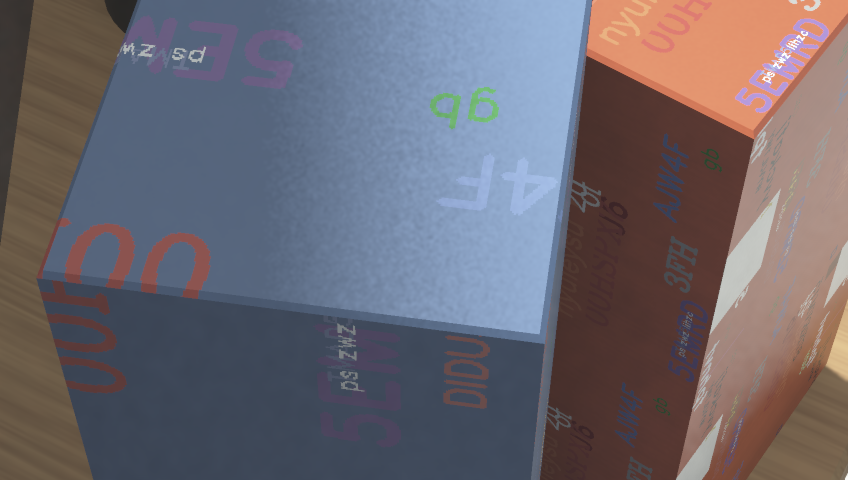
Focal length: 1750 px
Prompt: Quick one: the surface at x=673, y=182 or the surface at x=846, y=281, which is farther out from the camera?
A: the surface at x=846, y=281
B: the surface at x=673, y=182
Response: A

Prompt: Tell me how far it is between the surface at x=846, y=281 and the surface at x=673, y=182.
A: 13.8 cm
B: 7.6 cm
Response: A

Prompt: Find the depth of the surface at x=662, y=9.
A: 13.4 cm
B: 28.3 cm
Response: B

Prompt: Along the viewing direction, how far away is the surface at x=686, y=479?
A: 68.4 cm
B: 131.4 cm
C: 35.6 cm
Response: C

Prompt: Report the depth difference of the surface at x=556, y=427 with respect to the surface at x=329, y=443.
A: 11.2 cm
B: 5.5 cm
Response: A

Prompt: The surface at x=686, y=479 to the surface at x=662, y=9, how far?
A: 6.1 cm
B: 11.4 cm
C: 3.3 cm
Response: B

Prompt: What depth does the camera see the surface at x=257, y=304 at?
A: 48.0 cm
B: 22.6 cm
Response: B

